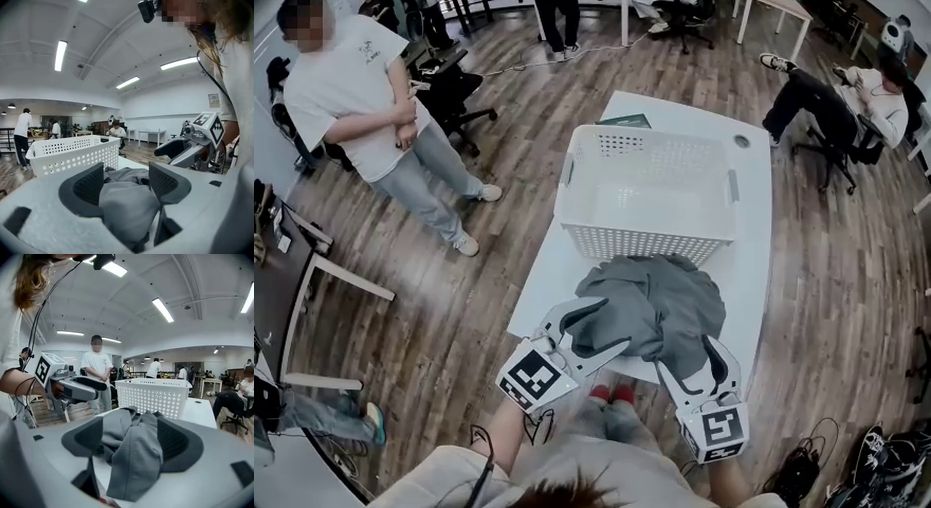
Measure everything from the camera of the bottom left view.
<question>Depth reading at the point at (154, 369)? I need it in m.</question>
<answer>2.42m</answer>
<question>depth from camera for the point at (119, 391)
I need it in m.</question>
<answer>0.39m</answer>
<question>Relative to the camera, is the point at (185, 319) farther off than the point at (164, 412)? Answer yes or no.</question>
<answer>Yes</answer>
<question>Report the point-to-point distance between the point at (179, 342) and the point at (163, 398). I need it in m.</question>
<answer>4.03m</answer>
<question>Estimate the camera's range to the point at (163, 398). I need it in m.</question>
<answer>0.26m</answer>
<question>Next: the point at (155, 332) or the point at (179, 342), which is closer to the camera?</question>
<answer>The point at (179, 342)</answer>
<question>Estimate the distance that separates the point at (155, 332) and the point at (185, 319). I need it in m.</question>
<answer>1.78m</answer>
